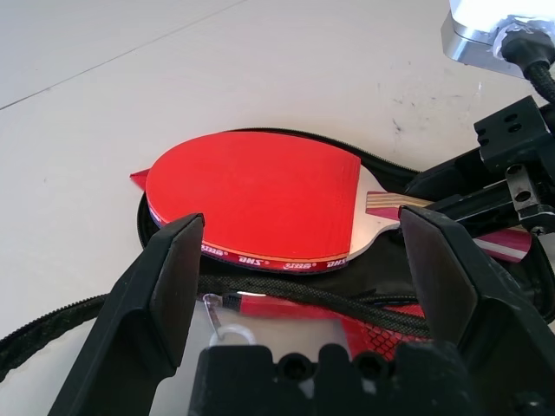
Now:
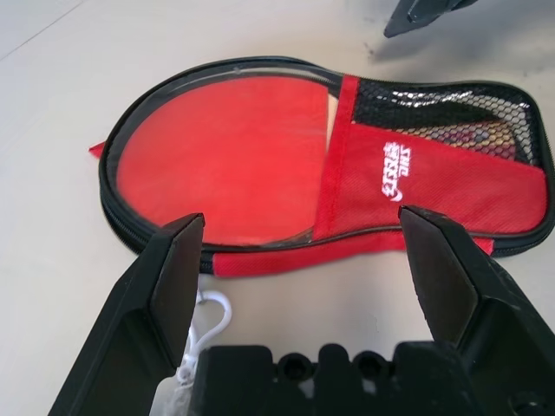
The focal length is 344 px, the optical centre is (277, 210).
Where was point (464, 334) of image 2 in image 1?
on the gripper
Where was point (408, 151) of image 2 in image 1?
hidden
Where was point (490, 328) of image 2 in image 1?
on the gripper
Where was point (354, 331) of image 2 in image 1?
hidden
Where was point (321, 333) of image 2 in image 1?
hidden
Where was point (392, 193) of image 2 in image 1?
hidden
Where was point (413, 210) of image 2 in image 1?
on the gripper
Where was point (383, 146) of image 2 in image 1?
hidden
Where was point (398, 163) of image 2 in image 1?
hidden
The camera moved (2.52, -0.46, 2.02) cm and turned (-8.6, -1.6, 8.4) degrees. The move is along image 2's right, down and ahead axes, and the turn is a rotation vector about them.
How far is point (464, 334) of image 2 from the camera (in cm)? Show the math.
In image 1: it moves with the camera, so can't triangulate
Estimated depth ≈ 7.8 cm
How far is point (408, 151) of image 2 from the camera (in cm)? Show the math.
In image 1: hidden, so can't triangulate
Estimated depth ≈ 20.3 cm
